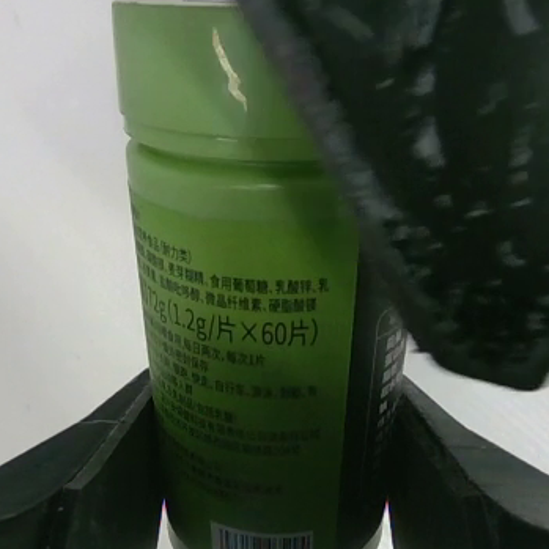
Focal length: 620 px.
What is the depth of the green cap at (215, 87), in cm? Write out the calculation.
Actual size ~ 1.8 cm
Edges: (215, 0), (215, 158)
Apparent size = 158 - 0 = 158 px
Distance = focal length * actual size / apparent size = 620 * 1.8 / 158 = 7.1 cm
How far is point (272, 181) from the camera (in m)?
0.079
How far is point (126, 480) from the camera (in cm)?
10.2
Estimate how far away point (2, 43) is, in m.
0.408
